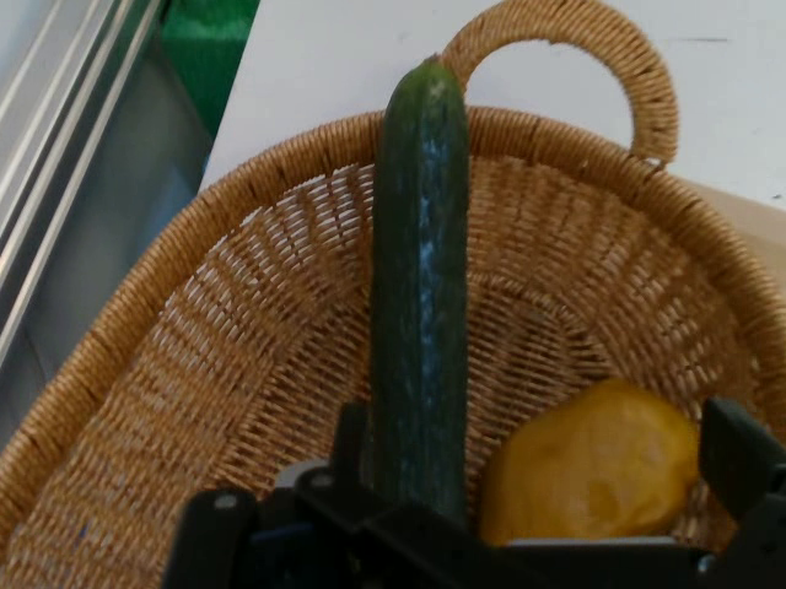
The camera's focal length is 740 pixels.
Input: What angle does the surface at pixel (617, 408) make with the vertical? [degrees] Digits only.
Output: 74
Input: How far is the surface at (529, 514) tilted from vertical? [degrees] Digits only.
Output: 61
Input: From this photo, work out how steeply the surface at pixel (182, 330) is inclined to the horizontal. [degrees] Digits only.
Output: 72
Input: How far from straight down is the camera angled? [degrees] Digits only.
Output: 30
